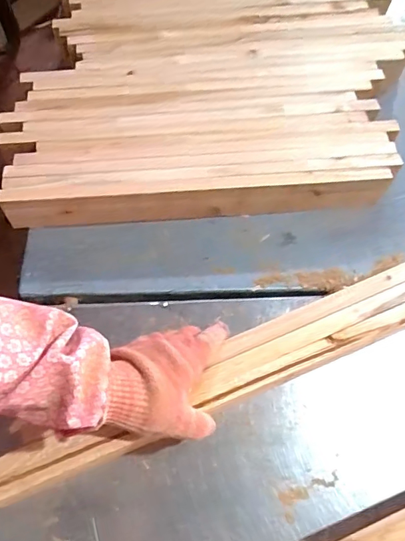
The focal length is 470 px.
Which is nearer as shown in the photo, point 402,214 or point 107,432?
point 107,432

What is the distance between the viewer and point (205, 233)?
24.39 inches

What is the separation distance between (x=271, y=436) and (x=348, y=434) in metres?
0.085

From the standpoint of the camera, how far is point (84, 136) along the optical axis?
0.617 m

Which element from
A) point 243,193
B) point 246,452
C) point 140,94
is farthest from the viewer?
point 140,94

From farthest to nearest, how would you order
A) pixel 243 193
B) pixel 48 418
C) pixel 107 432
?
pixel 243 193 → pixel 107 432 → pixel 48 418

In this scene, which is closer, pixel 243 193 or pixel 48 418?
pixel 48 418

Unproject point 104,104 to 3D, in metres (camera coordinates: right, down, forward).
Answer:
(-0.137, -0.230, 0.645)

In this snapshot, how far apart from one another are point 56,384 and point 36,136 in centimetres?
38.3

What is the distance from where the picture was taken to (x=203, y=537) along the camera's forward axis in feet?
1.518

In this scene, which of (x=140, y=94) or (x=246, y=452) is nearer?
(x=246, y=452)

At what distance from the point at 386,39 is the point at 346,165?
0.813ft

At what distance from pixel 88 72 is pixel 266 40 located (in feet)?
0.892

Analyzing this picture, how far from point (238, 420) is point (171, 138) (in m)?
0.362

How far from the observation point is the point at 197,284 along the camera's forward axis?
1.944 feet

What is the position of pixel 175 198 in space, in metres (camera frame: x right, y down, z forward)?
(-0.034, -0.091, 0.594)

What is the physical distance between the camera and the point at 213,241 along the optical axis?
61.3cm

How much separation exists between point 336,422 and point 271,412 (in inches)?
2.84

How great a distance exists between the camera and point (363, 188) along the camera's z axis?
0.617m

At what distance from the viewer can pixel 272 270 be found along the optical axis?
603 mm

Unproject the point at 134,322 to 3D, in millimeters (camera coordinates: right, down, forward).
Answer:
(-81, 61, 550)

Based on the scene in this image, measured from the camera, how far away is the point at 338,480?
49.6 centimetres

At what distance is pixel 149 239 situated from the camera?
619 millimetres
